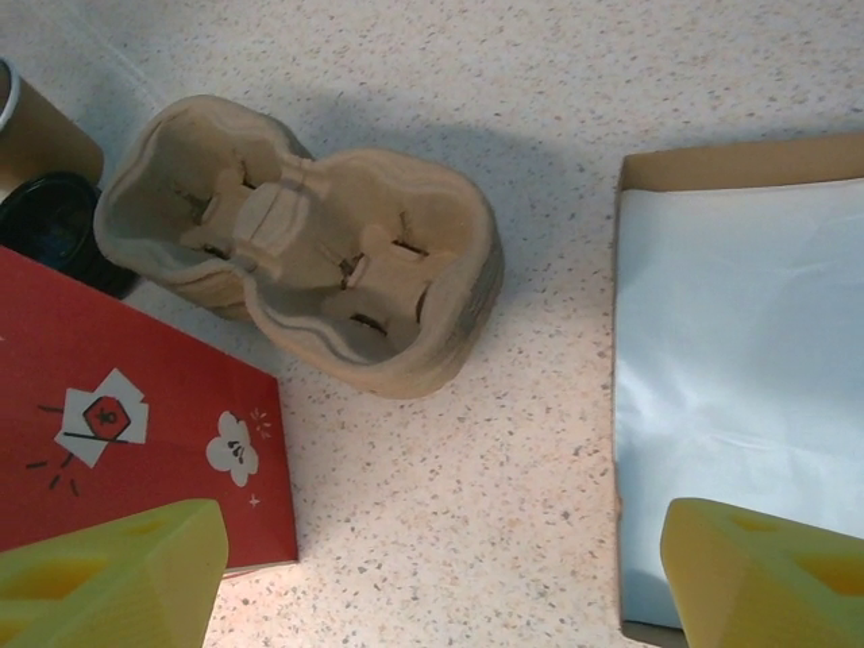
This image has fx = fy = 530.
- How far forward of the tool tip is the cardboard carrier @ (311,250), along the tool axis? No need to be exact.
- Approx. 18 cm
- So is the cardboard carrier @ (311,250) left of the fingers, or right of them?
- Left
